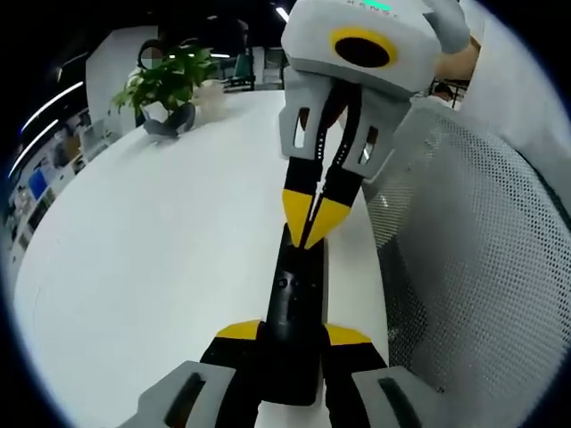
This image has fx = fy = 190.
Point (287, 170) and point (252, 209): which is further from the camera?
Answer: point (252, 209)
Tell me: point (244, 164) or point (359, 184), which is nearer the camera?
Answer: point (359, 184)
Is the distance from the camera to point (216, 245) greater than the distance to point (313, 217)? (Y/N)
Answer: Y.
